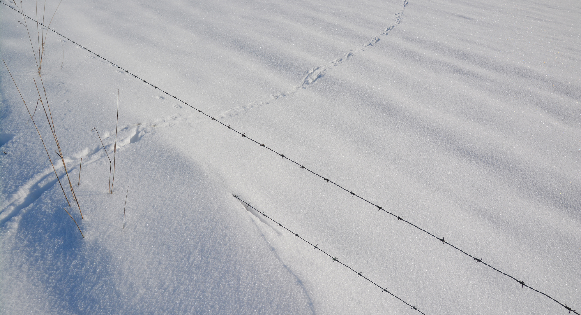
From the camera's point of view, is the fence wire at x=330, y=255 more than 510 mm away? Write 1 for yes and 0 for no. 1
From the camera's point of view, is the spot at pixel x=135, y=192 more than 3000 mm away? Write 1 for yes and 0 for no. 0
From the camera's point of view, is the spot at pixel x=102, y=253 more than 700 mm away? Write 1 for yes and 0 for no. 1
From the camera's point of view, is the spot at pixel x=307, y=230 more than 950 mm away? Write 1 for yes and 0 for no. 1
